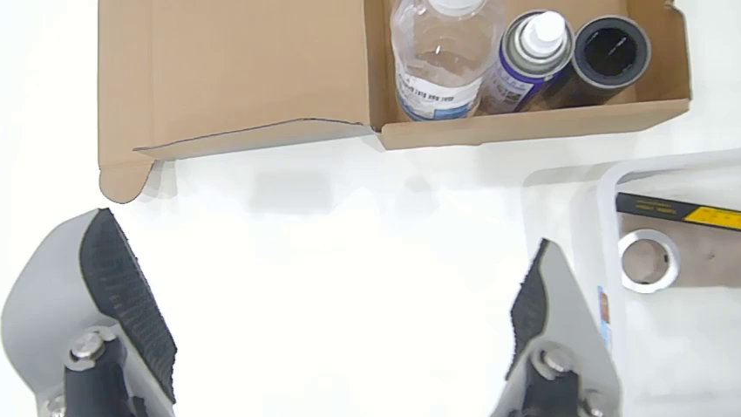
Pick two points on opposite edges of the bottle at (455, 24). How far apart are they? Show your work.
Physical size ≈ 6.2 cm
Opposite edges: (391, 29), (504, 21)
Size in pixels = √((504 − 391)² + (29 − 21)²) = 113 px
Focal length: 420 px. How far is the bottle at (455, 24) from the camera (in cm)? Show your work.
Depth = focal length × physical size / size in pixels = 420 × 6.2 / 113 = 23.0 cm
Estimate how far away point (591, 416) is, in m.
0.082
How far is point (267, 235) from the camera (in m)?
0.388
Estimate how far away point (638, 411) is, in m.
0.329
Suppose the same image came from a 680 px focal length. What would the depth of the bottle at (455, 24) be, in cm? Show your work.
Depth = focal length × physical size / size in pixels = 680 × 6.2 / 113 = 37.3 cm
